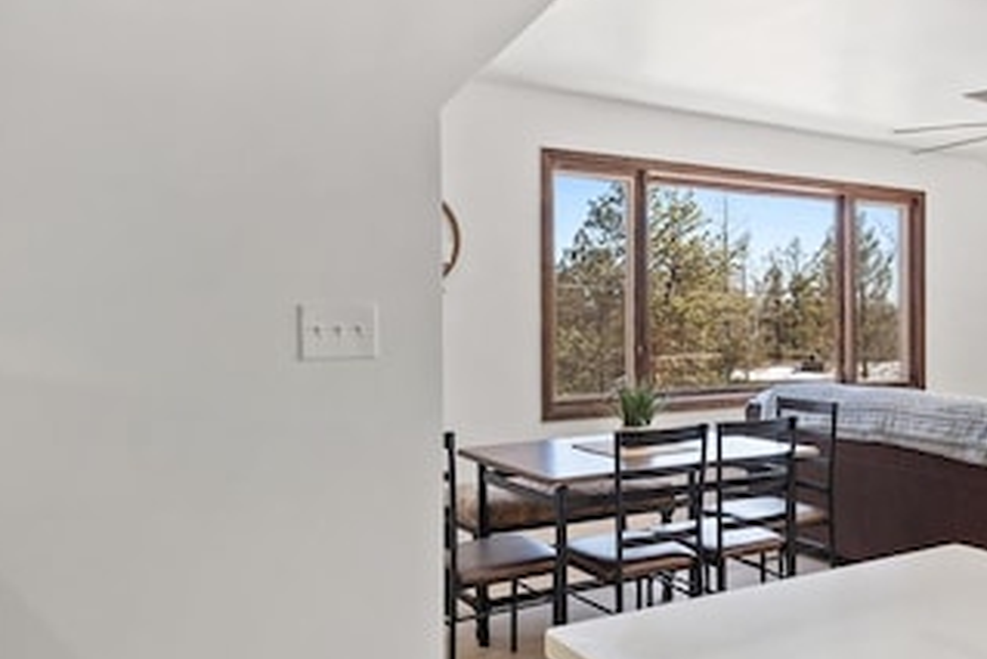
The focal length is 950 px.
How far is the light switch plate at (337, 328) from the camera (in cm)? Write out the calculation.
Endpoints: (295, 331), (379, 331)
True size ≈ 17.7 cm
Size in the image = 379 - 295 = 84 px
Distance from the camera = focal length * true size / size in the image = 950 * 17.7 / 84 = 200.2 cm
